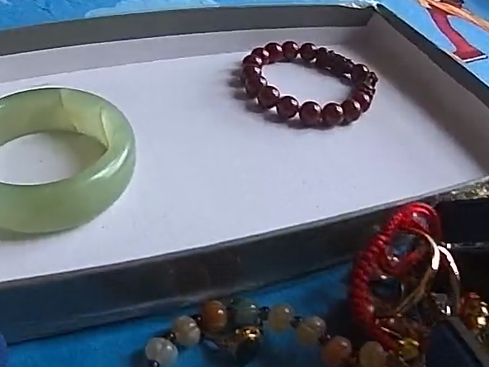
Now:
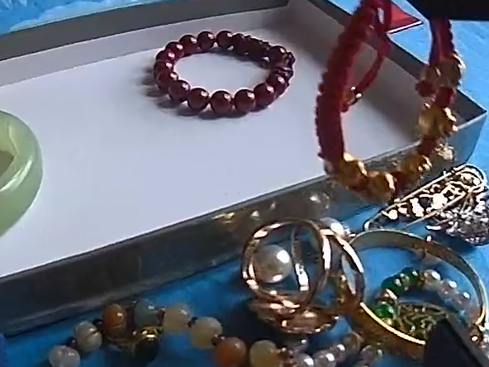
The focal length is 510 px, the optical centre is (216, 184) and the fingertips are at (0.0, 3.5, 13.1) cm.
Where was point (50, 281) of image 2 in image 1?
[150, 274]
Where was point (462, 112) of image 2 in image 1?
out of view
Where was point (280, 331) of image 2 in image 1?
[382, 335]
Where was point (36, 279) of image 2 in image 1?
[136, 271]
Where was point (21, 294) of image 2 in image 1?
[116, 285]
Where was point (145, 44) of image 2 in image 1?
[231, 46]
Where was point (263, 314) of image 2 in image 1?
[365, 318]
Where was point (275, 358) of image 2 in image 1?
[382, 359]
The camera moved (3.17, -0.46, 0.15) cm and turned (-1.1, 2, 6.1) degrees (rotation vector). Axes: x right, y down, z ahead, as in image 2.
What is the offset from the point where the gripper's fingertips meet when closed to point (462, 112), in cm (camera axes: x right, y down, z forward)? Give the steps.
Match in image 1: out of view, so can't triangulate
Depth by eye ≈ 23.0 cm
Right of the camera ≈ 12.2 cm
Down from the camera ≈ -3.6 cm
From the fingertips = (right, down, depth) − fingertips = (12.2, -3.6, 23.0) − (0.0, 3.5, 13.1) = (12.2, -7.1, 9.9) cm
If I closed now, would that point be between the fingertips? no
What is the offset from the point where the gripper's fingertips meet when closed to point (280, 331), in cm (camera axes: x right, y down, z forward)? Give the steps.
Match in image 1: (382, 335)
Lens distortion: too large to triangulate
Depth by eye ≈ 15.7 cm
Right of the camera ≈ 2.0 cm
Down from the camera ≈ 4.7 cm
From the fingertips = (right, down, depth) − fingertips = (2.0, 4.7, 15.7) − (0.0, 3.5, 13.1) = (2.0, 1.2, 2.6) cm
If I closed now, would that point be between the fingertips? no
